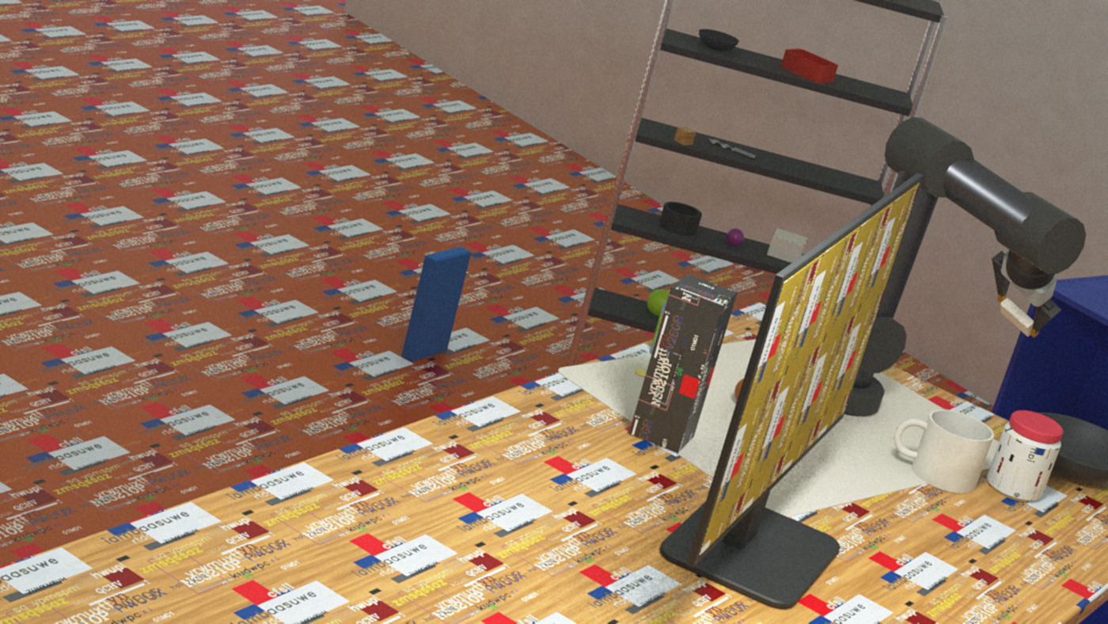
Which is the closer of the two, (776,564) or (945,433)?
(776,564)

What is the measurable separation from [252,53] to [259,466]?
298.9cm

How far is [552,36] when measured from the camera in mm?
6932

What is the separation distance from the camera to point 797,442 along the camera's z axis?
243.4cm

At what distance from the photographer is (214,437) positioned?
4.377 meters

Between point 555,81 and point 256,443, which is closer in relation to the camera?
point 256,443

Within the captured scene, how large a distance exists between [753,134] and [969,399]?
1123mm

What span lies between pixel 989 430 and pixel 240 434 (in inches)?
81.61

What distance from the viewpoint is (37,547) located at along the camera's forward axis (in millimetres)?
3806

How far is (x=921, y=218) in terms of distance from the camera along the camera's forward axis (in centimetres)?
282.8

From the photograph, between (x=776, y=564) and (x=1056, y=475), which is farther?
(x=1056, y=475)

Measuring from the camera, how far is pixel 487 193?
6.272 metres

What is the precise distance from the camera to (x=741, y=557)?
94.77 inches

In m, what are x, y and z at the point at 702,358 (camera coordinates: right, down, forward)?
(0.187, 0.058, 2.602)

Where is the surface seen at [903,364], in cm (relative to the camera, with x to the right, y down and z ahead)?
(98.1, 14.8, 580.0)

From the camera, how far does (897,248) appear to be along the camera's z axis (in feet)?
8.386

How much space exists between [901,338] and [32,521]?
1807mm

